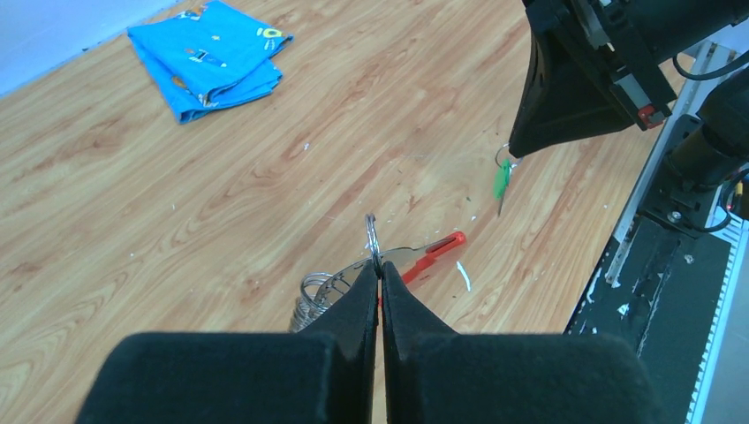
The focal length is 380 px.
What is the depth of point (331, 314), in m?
0.09
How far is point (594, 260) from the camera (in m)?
0.42
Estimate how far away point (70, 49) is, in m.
0.54
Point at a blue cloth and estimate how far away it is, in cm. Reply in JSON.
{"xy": [207, 50], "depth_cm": 52.0}
